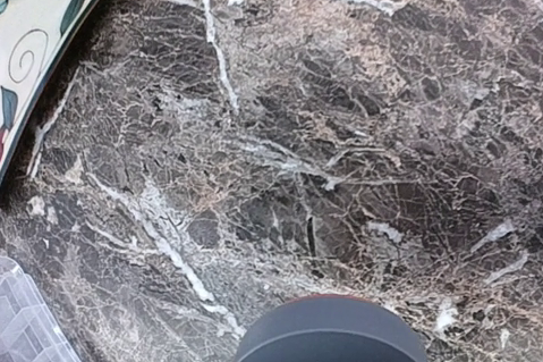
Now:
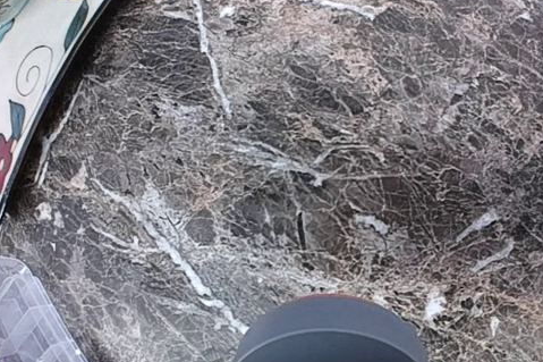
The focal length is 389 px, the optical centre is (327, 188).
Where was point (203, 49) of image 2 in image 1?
[209, 38]
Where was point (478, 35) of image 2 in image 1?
[500, 38]
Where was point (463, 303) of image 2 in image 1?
[474, 315]
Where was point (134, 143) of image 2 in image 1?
[133, 137]
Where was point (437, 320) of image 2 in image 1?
[447, 331]
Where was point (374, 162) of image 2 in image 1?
[390, 167]
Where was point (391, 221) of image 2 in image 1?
[405, 230]
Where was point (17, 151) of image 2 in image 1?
[9, 141]
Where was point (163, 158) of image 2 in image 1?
[165, 154]
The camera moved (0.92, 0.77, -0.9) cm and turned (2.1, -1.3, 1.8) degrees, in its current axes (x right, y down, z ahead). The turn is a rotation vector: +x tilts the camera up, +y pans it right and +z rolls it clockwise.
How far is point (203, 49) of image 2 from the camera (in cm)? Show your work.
Match in image 1: (209, 38)
Lens distortion: too large to triangulate
Depth by eye: about 19.2 cm
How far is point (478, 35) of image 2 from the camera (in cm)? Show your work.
Match in image 1: (500, 38)
Lens distortion: too large to triangulate
Depth by eye: about 17.8 cm
